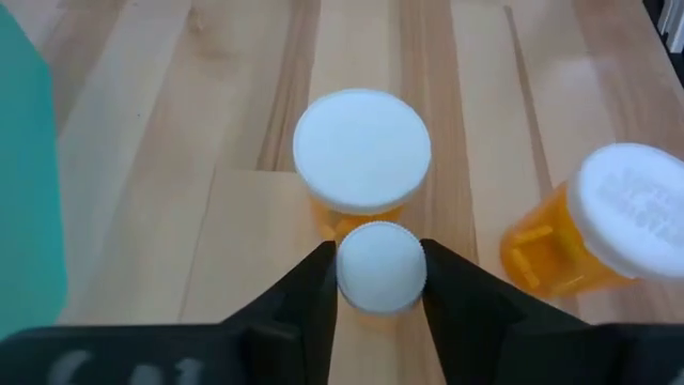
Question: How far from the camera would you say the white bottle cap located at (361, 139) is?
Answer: Approx. 111 millimetres

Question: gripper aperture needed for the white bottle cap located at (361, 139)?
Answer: Approx. 43 millimetres

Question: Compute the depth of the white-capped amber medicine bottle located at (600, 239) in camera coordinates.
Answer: Approx. 101 millimetres

